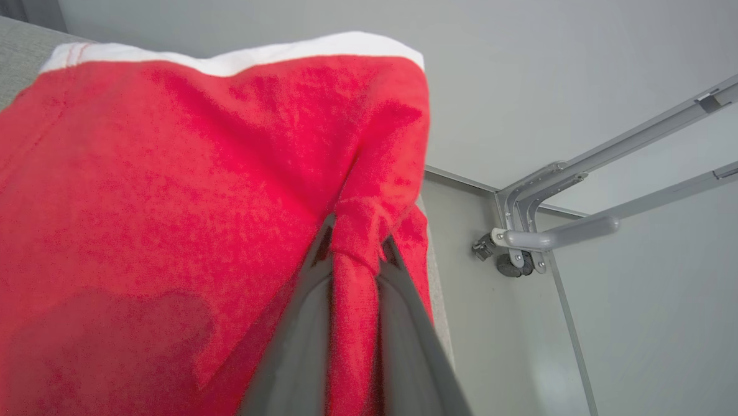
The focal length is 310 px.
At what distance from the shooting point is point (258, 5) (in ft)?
1.238

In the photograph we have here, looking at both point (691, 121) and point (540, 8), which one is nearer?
point (540, 8)

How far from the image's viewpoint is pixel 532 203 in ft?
2.543

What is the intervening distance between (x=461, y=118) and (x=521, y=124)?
0.129m

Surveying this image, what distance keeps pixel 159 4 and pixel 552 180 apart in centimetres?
81.4

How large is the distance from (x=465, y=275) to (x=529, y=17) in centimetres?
49.7

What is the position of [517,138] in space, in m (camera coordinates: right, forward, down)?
(0.312, 0.648, -0.147)

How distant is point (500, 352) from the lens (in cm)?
65.3

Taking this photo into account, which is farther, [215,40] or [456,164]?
[456,164]

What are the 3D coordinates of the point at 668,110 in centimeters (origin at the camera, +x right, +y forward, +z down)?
(55.6, 55.9, -18.1)

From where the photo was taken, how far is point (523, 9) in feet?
1.335

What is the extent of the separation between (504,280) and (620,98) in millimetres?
436

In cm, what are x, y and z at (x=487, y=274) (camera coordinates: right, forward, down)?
(27.6, 71.9, 15.5)

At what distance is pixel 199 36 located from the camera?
1.335 feet

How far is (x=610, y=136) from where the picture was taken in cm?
64.7

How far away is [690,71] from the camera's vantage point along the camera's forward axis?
50.7 centimetres

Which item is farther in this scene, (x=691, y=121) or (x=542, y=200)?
(x=542, y=200)

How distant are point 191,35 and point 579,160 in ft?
2.590

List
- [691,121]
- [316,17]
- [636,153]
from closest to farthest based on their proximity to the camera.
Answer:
1. [316,17]
2. [691,121]
3. [636,153]

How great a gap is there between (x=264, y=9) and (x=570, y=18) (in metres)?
0.420

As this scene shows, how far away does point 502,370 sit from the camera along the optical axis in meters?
0.641

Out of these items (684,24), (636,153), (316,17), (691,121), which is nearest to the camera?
(316,17)

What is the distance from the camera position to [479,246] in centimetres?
71.4
